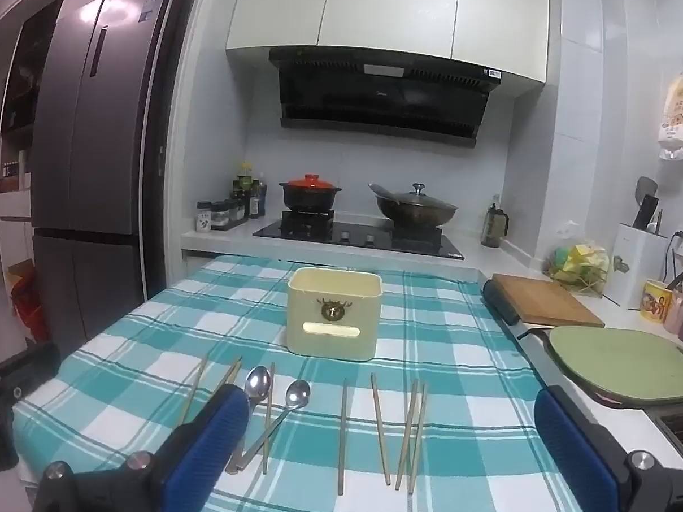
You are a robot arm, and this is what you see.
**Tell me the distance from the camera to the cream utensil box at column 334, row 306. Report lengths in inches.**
That's 22.1 inches.

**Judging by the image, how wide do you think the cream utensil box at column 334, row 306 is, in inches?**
6.1 inches, roughly.

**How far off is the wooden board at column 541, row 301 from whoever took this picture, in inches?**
Estimated at 30.7 inches.

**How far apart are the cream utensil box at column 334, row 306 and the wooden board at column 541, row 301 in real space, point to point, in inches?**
That's roughly 19.9 inches.

